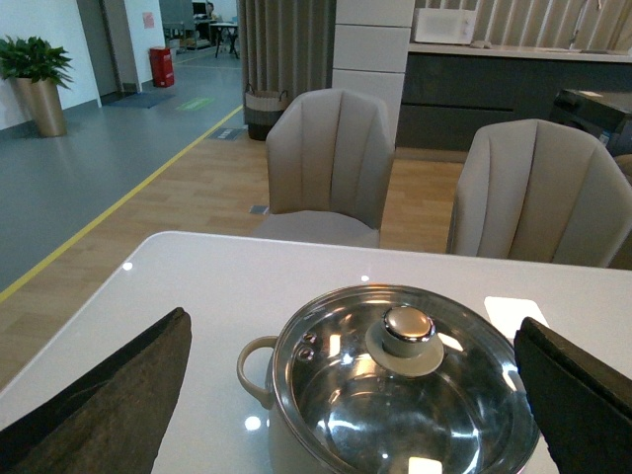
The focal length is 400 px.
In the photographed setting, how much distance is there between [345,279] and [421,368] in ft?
1.33

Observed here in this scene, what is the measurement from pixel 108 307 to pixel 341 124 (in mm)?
1051

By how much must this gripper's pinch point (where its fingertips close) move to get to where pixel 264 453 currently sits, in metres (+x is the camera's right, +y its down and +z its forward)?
(-0.066, 0.214, 0.336)

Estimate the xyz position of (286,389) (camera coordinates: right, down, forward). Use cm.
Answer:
(-2.5, 13.0, 34.8)

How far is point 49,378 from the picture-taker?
0.52 m

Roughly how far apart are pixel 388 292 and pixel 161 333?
398 mm

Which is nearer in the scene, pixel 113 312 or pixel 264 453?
pixel 264 453

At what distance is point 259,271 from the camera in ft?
2.46

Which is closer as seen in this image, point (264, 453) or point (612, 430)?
point (612, 430)

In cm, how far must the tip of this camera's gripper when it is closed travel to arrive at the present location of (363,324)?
35.2

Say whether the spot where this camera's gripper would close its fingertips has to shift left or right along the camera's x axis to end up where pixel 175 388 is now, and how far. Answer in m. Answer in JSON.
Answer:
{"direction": "left", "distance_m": 0.042}

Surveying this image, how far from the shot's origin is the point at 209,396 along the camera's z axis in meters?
0.50

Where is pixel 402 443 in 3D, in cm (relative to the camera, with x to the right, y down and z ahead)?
(7.9, 18.3, 35.7)

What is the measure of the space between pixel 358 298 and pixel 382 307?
29 mm

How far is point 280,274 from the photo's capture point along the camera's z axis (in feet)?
2.44

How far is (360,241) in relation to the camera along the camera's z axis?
144.1 cm

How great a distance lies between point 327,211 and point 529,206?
754 millimetres

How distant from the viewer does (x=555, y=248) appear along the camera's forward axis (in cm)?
120.1

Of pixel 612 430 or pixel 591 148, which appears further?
pixel 591 148

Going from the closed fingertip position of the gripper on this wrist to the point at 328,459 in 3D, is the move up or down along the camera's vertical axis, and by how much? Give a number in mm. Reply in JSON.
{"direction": "down", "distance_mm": 140}

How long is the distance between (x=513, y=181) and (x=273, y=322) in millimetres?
890

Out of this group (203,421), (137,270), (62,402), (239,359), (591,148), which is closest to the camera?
(62,402)

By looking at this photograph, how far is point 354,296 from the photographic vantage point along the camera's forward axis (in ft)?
1.49

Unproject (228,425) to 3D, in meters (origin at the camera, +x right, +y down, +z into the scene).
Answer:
(-0.103, 0.216, 0.464)

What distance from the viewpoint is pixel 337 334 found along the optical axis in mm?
429

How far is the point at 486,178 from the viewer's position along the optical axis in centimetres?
113.5

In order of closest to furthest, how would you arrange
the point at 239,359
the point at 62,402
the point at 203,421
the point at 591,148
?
the point at 62,402, the point at 239,359, the point at 203,421, the point at 591,148
